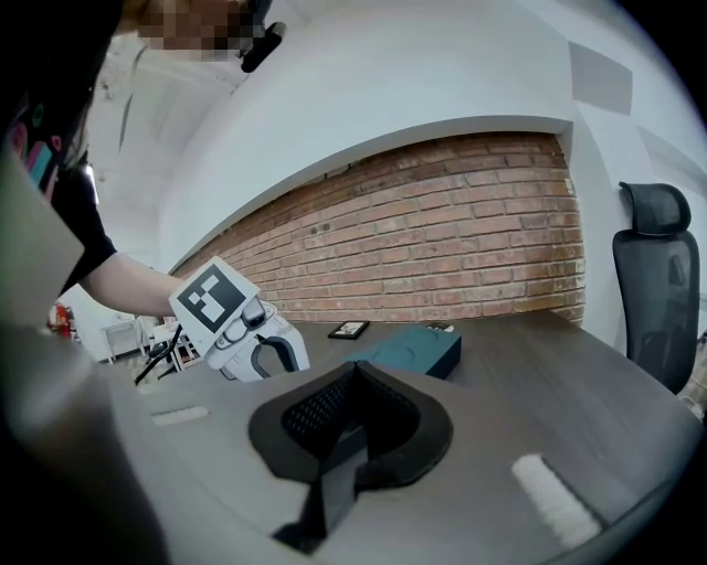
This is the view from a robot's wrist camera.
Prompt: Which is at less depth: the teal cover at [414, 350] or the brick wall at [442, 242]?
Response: The teal cover

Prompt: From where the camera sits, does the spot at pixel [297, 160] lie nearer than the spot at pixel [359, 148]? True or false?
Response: False

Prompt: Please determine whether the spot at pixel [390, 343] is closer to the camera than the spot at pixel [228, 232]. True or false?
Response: True

